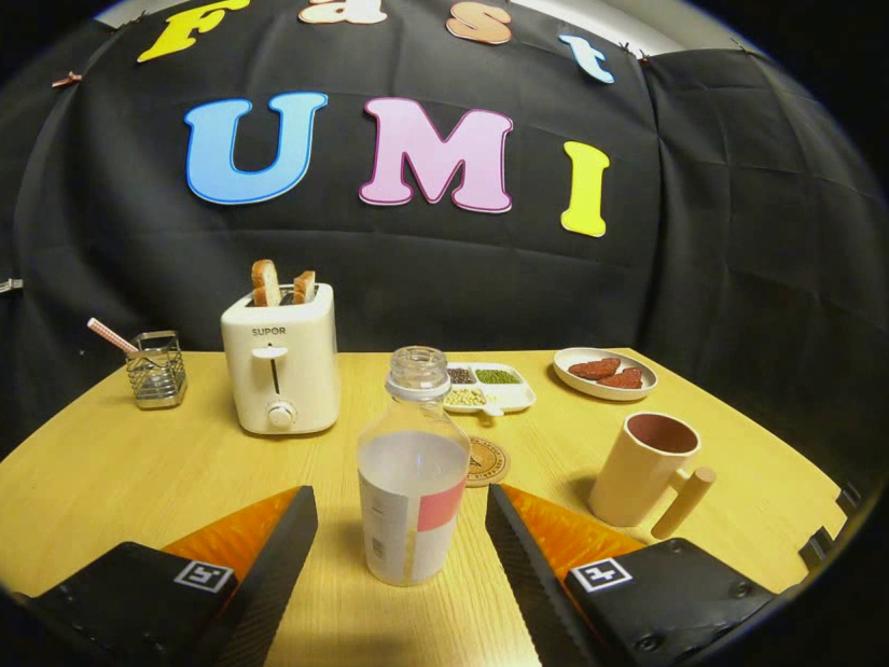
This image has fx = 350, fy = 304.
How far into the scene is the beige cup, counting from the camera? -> About 27.0 centimeters.
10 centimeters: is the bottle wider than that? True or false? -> False
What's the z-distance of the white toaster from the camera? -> Around 33.6 centimeters.
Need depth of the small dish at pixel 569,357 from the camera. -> The small dish at pixel 569,357 sits about 63.5 centimeters away.
